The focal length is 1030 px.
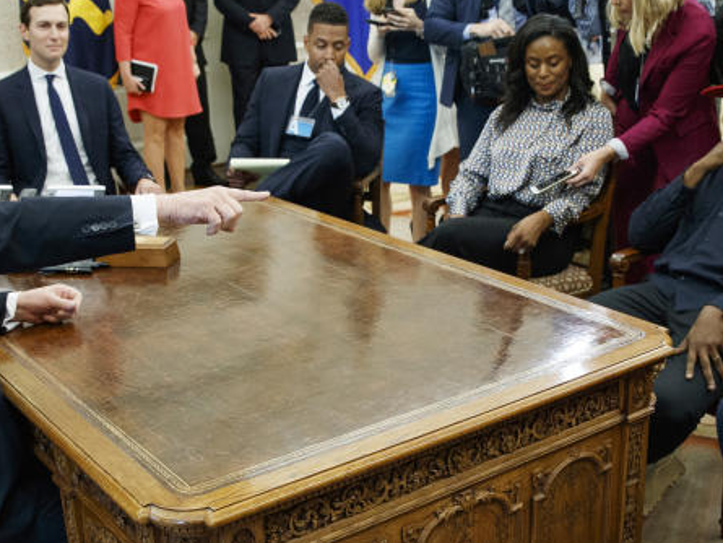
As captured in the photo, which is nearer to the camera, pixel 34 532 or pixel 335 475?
pixel 335 475

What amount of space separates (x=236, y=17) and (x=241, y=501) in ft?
18.0

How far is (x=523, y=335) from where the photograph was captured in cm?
209

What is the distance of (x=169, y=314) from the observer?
2316mm

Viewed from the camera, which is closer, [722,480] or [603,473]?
[603,473]

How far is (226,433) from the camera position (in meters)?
1.72

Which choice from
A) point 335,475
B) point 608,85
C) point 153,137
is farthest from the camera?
point 153,137

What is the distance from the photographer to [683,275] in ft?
9.40

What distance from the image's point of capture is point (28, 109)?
355cm

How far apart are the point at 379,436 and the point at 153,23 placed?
15.8 ft

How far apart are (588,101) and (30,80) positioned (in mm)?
1878

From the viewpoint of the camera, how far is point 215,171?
6949 millimetres

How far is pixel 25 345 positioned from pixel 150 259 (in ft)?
1.80

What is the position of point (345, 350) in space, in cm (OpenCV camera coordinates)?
(-3, 16, 204)

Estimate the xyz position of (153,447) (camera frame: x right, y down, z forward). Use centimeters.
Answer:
(-34, 29, 169)

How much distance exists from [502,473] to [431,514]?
165 mm

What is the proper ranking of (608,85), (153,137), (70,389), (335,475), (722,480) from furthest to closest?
(153,137) → (608,85) → (722,480) → (70,389) → (335,475)

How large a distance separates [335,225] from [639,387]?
124cm

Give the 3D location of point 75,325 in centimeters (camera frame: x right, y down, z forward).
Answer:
(-62, 12, 227)

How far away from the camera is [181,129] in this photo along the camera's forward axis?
6337mm

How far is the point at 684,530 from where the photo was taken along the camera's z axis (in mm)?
2798

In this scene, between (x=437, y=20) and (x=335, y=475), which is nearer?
(x=335, y=475)

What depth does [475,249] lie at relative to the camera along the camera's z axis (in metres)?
3.40
